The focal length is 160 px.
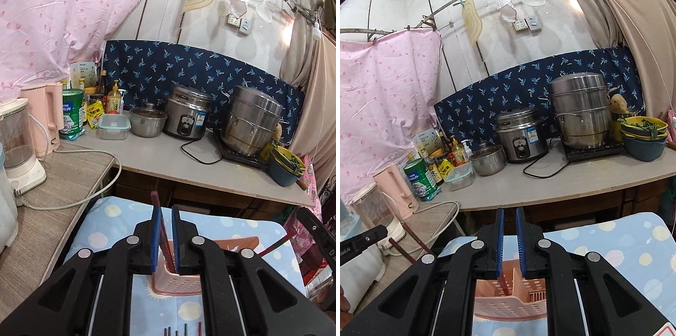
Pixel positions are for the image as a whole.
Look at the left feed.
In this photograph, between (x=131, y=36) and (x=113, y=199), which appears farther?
(x=131, y=36)

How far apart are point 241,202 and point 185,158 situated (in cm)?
39.4

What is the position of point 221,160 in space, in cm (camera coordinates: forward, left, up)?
(74.3, -26.1, 3.8)

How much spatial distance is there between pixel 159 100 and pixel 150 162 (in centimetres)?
59.4

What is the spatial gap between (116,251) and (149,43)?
1.077 meters

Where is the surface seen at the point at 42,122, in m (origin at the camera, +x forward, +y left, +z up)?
(0.374, 0.400, 0.145)

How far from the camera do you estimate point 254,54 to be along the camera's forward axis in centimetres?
80.3

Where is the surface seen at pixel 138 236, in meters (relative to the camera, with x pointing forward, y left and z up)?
(0.079, 0.016, -0.037)

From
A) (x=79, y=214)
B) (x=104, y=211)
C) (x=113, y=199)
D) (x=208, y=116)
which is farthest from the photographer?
(x=208, y=116)

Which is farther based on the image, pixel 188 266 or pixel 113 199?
pixel 113 199

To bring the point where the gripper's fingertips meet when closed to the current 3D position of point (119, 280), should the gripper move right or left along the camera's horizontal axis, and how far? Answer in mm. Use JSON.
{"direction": "left", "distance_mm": 17}

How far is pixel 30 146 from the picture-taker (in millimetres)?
342

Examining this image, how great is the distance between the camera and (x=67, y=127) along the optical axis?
1.827 ft

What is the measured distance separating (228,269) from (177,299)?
29.2 cm

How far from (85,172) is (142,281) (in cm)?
33.3

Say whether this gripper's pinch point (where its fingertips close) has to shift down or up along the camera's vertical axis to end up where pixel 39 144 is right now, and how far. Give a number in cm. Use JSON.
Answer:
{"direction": "up", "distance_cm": 11.4}

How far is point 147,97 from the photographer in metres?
1.006

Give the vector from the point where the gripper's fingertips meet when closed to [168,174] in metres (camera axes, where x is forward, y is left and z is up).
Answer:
(0.424, -0.003, 0.011)

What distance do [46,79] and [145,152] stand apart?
1.863 feet

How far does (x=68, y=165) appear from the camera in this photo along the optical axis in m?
0.431

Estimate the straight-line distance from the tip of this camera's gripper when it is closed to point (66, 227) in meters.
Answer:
0.271

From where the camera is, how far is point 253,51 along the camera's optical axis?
2.589ft

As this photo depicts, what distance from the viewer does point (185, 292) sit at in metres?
0.249

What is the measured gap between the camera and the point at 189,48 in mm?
760

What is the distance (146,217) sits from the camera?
428mm

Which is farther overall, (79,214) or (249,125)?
(249,125)

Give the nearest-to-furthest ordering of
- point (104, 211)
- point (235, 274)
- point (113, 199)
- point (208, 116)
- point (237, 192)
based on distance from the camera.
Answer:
1. point (235, 274)
2. point (104, 211)
3. point (113, 199)
4. point (237, 192)
5. point (208, 116)
